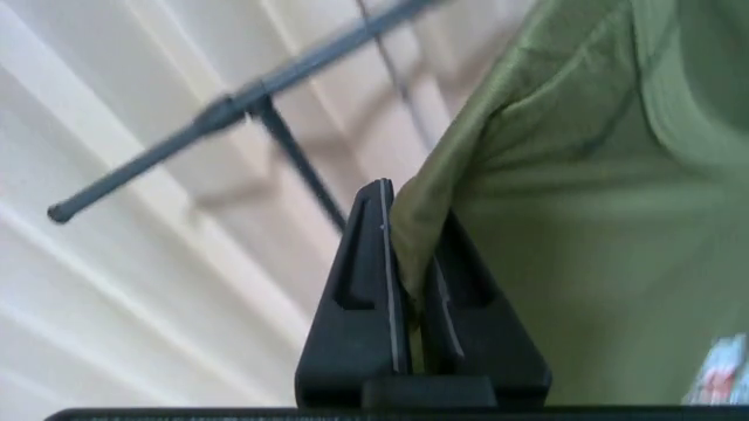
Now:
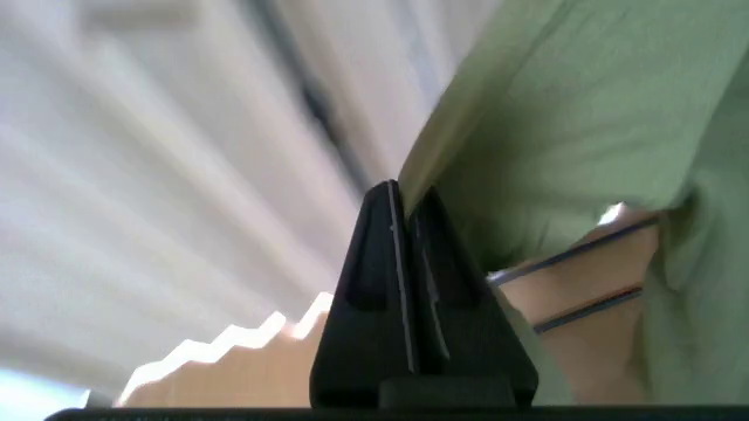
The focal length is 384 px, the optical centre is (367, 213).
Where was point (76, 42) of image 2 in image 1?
[176, 219]
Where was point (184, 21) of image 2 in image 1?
[259, 198]
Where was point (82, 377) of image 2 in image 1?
out of view
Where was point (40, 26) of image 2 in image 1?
[152, 210]
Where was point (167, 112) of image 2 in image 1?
[239, 266]
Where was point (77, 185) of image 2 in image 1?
[157, 327]
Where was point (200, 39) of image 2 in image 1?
[271, 209]
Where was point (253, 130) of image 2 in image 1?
[310, 276]
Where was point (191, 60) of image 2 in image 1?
[262, 225]
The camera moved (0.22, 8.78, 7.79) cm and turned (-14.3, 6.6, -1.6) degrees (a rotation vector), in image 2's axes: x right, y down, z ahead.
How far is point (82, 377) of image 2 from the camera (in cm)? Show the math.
Match in image 1: out of view, so can't triangulate
Estimated depth ≈ 133.8 cm
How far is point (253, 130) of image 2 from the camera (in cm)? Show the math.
Match in image 1: (310, 276)
Lens distortion: small
Corrected for the turn = (310, 276) rotated by (14.3, -6.6, 1.6) degrees = (264, 178)
Parallax in y = 178 - 130 = 48 px
Pixels from centre = 178 - 213 = -35 px
Depth = (focal length × move down - pixels from centre × move ahead) / parallax = (384 × 8.78 - (-35) × 7.79) / 48 = (3371.52 - (-272.65)) / 48 = 3644.17 / 48 = 75.9 cm
